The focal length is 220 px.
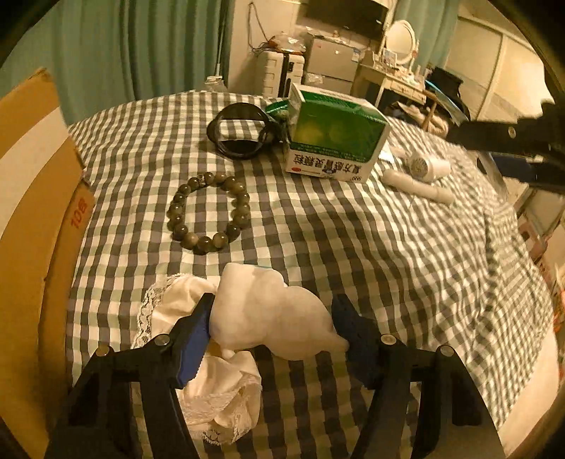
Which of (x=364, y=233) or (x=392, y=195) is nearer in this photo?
(x=364, y=233)

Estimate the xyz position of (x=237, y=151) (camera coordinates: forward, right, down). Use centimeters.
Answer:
(21.4, -3.8, -9.5)

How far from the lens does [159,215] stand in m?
0.164

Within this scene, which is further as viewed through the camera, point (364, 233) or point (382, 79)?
point (382, 79)

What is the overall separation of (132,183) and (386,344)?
0.777 ft

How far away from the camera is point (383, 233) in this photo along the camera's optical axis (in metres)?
0.181

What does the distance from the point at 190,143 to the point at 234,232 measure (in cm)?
13.5

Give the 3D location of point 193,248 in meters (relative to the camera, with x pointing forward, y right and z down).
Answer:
(0.154, -0.060, 0.005)

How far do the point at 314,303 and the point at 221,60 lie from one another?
6.403 feet

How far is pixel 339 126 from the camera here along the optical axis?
16.5cm

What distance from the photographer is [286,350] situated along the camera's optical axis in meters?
0.095

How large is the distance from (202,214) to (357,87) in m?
2.018

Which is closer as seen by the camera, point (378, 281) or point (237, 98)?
point (378, 281)

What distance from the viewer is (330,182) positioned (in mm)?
211

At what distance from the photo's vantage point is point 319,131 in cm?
16.9

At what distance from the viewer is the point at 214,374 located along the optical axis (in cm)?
9.4

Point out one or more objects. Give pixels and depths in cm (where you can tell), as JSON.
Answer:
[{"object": "white lace cloth", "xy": [215, 392]}, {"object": "open cardboard box", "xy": [31, 211]}, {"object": "bead bracelet", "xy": [209, 211]}, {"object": "checked bedspread", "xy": [353, 247], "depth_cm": 16.5}]

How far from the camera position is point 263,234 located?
0.166 meters
